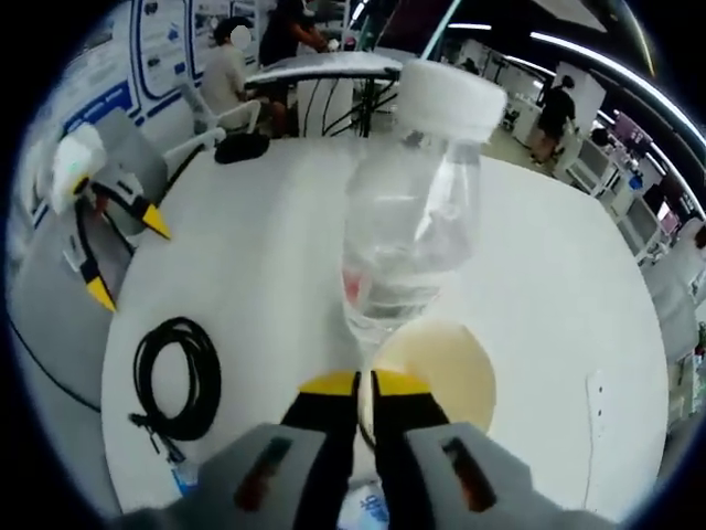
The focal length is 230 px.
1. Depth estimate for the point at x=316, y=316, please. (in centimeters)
About 18.6 centimeters from the camera.
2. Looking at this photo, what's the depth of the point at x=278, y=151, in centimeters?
It's about 32.8 centimeters away.
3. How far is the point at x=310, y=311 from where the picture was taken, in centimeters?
The point at x=310, y=311 sits about 18.7 centimeters away.
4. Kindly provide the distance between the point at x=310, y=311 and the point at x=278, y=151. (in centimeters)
~28.3 centimeters
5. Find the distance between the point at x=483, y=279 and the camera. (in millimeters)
Estimated at 223 millimeters.
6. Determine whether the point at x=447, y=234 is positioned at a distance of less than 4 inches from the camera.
Yes
